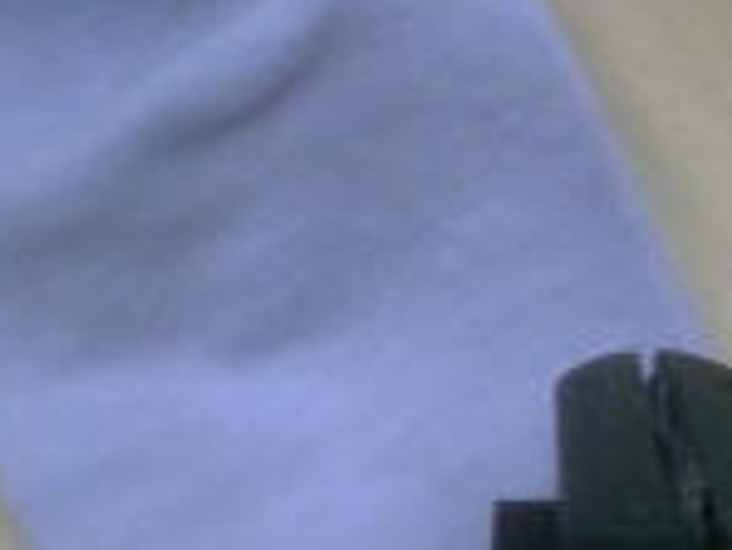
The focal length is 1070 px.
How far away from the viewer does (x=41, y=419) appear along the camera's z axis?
0.142m

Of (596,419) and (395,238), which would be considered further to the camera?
(395,238)

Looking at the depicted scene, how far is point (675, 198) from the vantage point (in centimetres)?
14.9

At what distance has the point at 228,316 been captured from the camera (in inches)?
5.06

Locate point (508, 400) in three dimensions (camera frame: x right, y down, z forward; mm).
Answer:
(15, 13, 111)

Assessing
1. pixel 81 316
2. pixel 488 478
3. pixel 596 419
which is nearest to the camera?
pixel 596 419

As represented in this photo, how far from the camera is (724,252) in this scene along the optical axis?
0.143m

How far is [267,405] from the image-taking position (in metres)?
0.119

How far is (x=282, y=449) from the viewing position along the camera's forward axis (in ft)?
0.377

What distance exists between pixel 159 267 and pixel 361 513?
1.68 inches

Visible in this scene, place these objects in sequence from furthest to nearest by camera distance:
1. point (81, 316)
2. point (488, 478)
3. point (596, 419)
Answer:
point (81, 316), point (488, 478), point (596, 419)

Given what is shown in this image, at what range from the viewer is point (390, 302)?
0.118 m

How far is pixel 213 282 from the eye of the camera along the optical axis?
5.07 inches

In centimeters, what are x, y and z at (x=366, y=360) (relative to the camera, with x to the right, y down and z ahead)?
(0.0, 0.9, 11.6)

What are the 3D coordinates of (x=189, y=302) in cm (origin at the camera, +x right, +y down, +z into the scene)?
(-2.0, 0.3, 13.0)

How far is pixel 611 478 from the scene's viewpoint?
0.075 meters

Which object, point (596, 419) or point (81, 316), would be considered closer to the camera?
point (596, 419)

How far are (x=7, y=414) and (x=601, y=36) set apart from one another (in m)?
0.100

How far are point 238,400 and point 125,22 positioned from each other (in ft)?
0.135

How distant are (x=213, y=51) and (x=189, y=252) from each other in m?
0.026

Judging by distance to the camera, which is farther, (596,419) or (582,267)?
(582,267)

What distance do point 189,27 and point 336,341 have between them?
0.116ft
